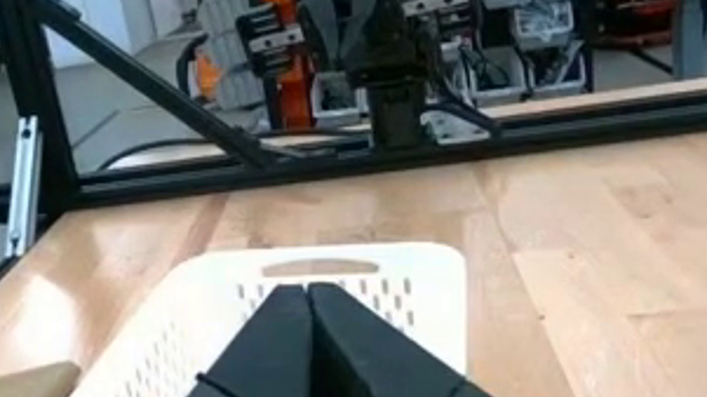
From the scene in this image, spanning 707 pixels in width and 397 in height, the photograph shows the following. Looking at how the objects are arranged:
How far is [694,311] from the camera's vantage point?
0.457 meters

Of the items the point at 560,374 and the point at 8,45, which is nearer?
the point at 560,374

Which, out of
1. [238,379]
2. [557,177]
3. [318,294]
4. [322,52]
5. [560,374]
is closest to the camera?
[238,379]

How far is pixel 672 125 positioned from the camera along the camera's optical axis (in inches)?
28.99

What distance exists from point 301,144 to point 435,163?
13.3 centimetres

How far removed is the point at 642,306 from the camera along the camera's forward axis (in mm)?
467

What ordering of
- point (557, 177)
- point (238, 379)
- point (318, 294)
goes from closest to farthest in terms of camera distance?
point (238, 379) < point (318, 294) < point (557, 177)

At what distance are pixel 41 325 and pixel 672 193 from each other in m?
0.476

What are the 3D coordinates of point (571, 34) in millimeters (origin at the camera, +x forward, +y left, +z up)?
(2053, -544, 422)

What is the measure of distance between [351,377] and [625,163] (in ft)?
2.153

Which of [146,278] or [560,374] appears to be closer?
[560,374]

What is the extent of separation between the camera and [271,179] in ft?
2.402

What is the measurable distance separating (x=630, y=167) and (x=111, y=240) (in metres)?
0.446

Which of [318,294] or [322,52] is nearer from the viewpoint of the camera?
[318,294]

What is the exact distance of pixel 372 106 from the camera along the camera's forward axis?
2.409 feet

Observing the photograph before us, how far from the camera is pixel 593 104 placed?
80.1cm

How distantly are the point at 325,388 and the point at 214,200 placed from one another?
64.9 cm

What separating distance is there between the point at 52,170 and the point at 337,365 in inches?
27.19

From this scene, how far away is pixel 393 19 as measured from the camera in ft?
1.892

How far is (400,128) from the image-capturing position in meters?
0.735

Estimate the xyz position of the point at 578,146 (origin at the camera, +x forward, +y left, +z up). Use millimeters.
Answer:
(741, -202, 48)

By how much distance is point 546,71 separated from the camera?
2135mm

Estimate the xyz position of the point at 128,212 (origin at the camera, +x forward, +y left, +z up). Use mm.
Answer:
(721, 221, -14)
